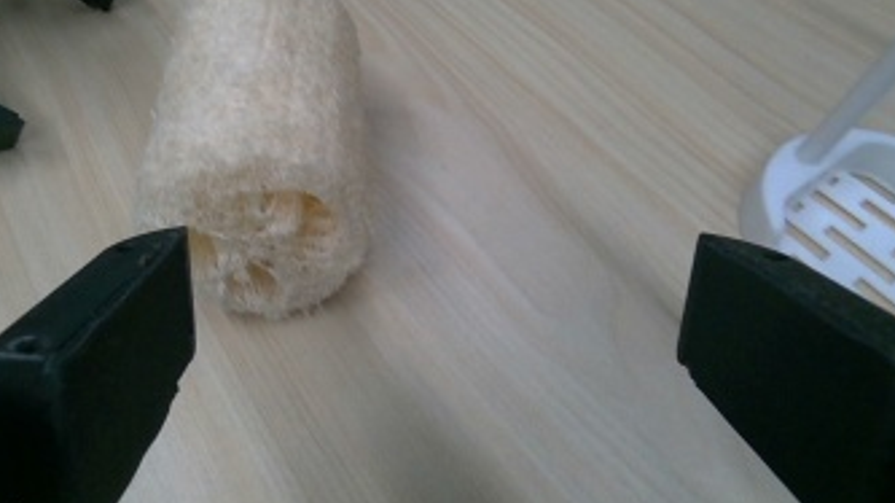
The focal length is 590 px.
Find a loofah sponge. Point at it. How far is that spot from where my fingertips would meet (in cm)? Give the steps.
Where the fingertips would meet: at (424, 246), depth ~ 11.2 cm
Loofah sponge: at (253, 170), depth ~ 13.5 cm
Forward = object depth - fingertip depth = 13.5 - 11.2 = 2.3 cm
Right of the fingertips ~ -3.7 cm
Down from the fingertips ~ -1.6 cm
Straight-line distance = sqrt(forward**2 + right**2 + down**2) = sqrt(2.3**2 + (-3.7)**2 + (-1.6)**2) = 4.6 cm
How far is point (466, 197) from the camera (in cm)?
19.8
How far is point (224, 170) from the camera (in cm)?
13.4
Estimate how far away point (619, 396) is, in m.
0.160
